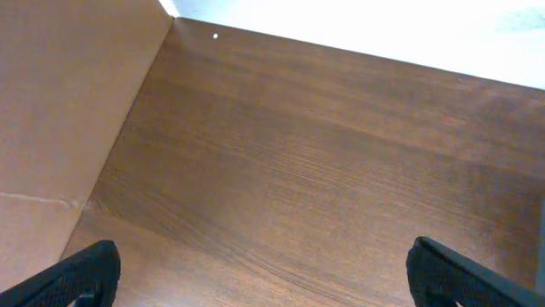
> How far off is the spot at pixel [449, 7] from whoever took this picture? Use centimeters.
Estimated at 38.0 cm.
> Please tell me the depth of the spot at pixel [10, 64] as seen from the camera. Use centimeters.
35.4 cm from the camera.
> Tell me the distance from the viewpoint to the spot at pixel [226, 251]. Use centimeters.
47.3 cm, roughly.
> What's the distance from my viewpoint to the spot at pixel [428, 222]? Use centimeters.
I'd estimate 43.8 cm.
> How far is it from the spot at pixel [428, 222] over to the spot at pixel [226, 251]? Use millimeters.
roughly 320 mm
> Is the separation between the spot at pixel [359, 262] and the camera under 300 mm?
nope
